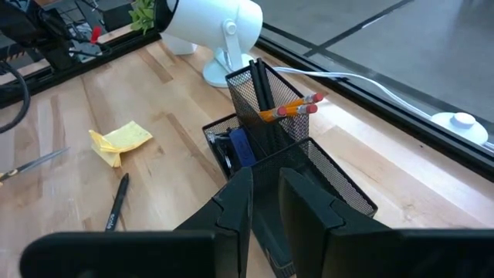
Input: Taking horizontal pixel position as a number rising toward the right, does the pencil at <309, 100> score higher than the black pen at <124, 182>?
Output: yes
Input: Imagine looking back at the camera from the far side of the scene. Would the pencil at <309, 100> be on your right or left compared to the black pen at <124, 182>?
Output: left
